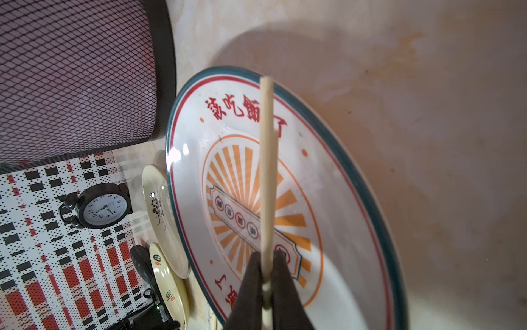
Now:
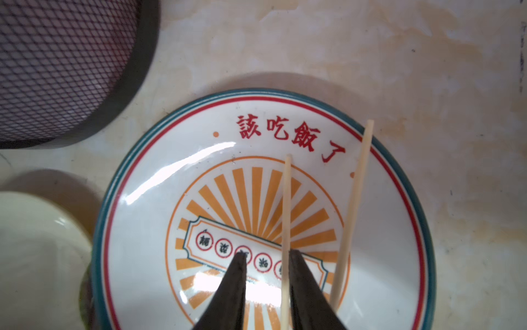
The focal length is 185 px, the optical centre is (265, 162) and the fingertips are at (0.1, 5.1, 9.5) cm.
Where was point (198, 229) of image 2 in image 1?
[214, 194]
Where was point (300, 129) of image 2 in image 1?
[246, 103]
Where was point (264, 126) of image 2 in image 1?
[224, 106]
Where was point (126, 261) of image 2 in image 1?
[187, 209]
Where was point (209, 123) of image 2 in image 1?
[193, 111]
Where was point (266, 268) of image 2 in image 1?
[255, 236]
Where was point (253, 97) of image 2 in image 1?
[203, 80]
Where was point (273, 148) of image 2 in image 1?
[239, 126]
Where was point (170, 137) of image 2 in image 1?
[179, 128]
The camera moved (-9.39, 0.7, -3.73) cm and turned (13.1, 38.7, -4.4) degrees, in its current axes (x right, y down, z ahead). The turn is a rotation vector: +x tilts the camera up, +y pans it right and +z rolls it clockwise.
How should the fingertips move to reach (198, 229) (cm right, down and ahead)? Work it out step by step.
Same point in image 1: (214, 194)
Lens distortion: small
Without the rotation = (214, 194) rotated by (-13.1, -38.7, 4.4) degrees = (-19, 268)
Disparity in x = -19 - 198 = -217 px
Pixels from centre = -19 - 265 = -284 px
Depth = (focal length × move right - pixels from centre × move ahead) / disparity = (185 × (-9.39) - (-284) × (-3.73)) / (-217) = (-1737.15 - 1059.32) / (-217) = -2796.47 / (-217) = 12.9 cm
Right of the camera ≈ -4.7 cm
Down from the camera ≈ 4.4 cm
From the fingertips = (right, down, depth) - fingertips = (-4.7, 4.4, 12.9) - (0.1, 5.1, 9.5) = (-4.8, -0.7, 3.4) cm
Is that point where the fingertips would close? no
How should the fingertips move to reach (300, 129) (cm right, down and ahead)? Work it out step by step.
Same point in image 1: (246, 103)
Lens distortion: small
Without the rotation = (246, 103) rotated by (-13.1, -38.7, 4.4) degrees = (94, 128)
Disparity in x = 94 - 300 = -206 px
Pixels from centre = 94 - 265 = -171 px
Depth = (focal length × move right - pixels from centre × move ahead) / disparity = (185 × (-9.39) - (-171) × (-3.73)) / (-206) = (-1737.15 - 637.83) / (-206) = -2374.98 / (-206) = 11.5 cm
Right of the camera ≈ 2.3 cm
Down from the camera ≈ -1.9 cm
From the fingertips = (right, down, depth) - fingertips = (2.3, -1.9, 11.5) - (0.1, 5.1, 9.5) = (2.2, -7.0, 2.0) cm
Is that point where the fingertips would close? no
